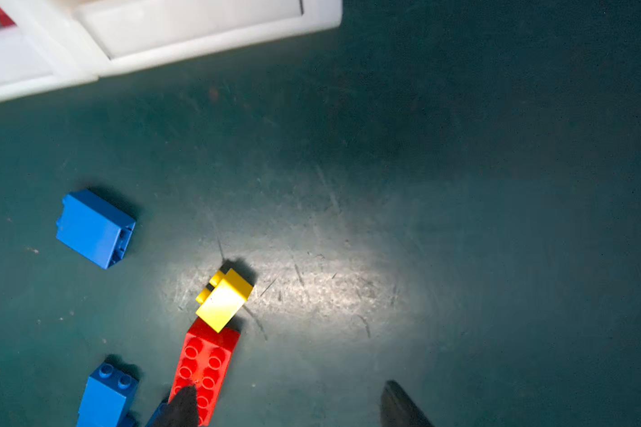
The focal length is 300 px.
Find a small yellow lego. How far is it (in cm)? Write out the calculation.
Position in the image: (221, 302)
Endpoints: (203, 320), (240, 276)
Size in the image = sqrt((240 - 203)^2 + (320 - 276)^2) = 57 px
Physical size ≈ 3.5 cm
Depth = focal length * physical size / size in the image = 300 * 3.5 / 57 = 18.4 cm
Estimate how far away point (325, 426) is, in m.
0.218
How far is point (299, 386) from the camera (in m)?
0.213
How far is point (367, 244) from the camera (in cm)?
17.7
